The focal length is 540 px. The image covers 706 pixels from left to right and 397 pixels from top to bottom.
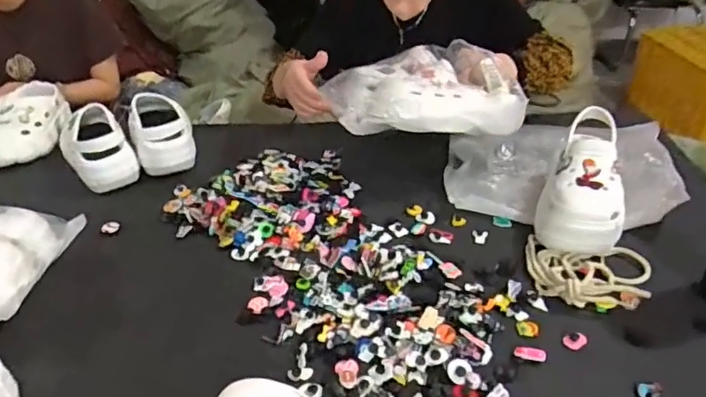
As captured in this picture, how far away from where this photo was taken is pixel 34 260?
2.408ft

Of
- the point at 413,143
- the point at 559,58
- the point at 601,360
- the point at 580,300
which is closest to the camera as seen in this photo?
the point at 601,360

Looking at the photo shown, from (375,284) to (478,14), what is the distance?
2.230 feet

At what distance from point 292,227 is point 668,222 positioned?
534mm

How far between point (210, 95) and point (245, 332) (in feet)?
3.778

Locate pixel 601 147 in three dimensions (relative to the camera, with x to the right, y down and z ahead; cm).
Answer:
(34.7, -7.1, 75.6)

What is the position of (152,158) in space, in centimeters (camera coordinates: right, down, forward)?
(-35.9, -7.2, 97.0)

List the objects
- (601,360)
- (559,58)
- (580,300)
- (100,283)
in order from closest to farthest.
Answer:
1. (601,360)
2. (580,300)
3. (100,283)
4. (559,58)

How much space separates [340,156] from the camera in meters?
1.014

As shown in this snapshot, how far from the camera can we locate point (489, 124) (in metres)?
0.876

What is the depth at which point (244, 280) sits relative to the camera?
29.46 inches

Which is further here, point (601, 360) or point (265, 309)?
point (265, 309)

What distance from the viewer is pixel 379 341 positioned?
61.6 centimetres

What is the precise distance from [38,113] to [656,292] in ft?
3.788

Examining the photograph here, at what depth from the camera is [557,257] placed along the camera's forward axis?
722 millimetres

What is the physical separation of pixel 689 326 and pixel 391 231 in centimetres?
39.0

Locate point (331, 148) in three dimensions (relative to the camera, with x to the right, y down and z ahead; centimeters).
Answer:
(-4.1, -9.5, 103.7)

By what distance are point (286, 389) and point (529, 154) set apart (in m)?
0.637

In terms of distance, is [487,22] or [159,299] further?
[487,22]

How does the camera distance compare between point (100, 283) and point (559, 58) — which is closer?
point (100, 283)

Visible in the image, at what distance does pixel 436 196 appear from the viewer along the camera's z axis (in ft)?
2.864

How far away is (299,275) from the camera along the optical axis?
0.730 m

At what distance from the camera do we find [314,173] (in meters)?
0.963
